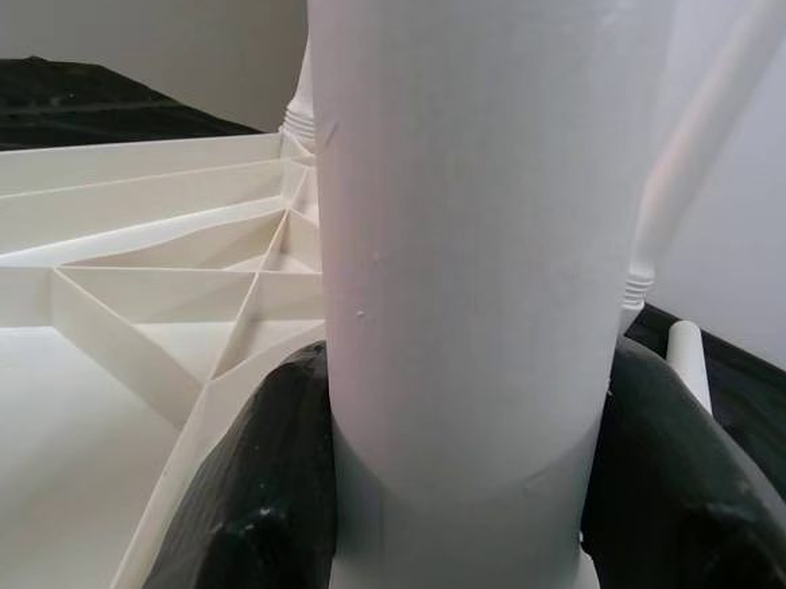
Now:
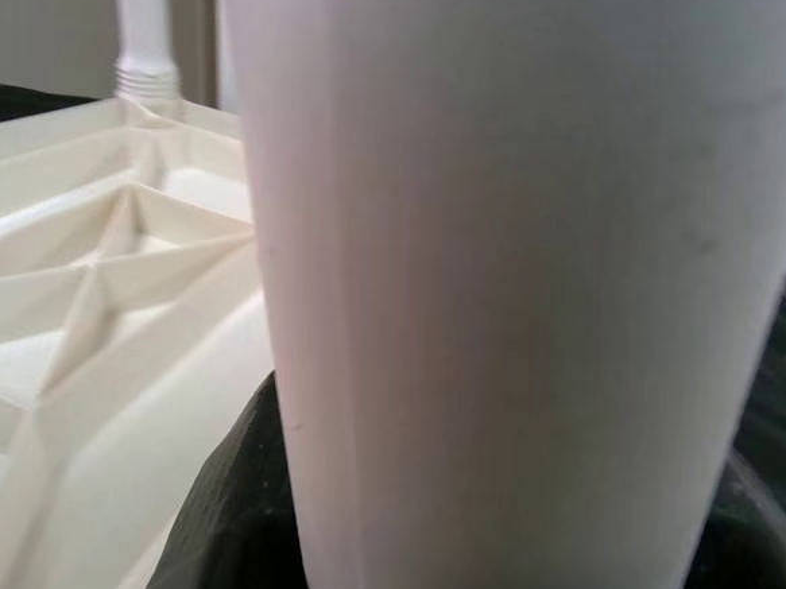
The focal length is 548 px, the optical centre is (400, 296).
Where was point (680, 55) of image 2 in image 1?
out of view
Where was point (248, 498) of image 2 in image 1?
on the gripper
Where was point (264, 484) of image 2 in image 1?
on the gripper
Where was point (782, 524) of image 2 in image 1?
on the gripper
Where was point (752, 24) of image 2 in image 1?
out of view
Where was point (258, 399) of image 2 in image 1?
on the gripper
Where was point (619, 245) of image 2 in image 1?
out of view
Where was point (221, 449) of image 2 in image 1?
on the gripper
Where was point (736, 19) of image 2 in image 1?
out of view
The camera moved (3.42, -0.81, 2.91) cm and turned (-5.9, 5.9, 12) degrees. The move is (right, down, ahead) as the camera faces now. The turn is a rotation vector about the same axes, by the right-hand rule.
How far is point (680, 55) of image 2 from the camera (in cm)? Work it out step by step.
Same point in image 1: out of view, so can't triangulate
Estimated depth: about 4.3 cm
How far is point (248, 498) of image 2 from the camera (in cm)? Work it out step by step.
Same point in image 1: it moves with the camera, so can't triangulate
Estimated depth: about 5.9 cm
